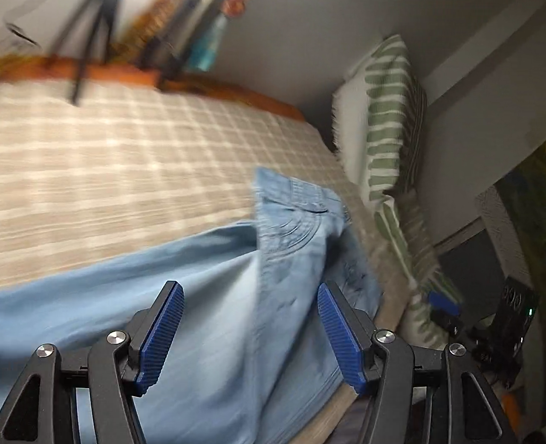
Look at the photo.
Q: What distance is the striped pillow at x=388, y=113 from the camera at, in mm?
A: 642
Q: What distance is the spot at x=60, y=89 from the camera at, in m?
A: 0.241
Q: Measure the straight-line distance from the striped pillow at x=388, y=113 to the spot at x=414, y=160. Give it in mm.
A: 382
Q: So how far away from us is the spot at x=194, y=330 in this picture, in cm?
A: 22.3
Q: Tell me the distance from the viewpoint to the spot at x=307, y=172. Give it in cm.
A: 54.8
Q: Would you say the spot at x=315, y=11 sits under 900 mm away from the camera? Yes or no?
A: Yes
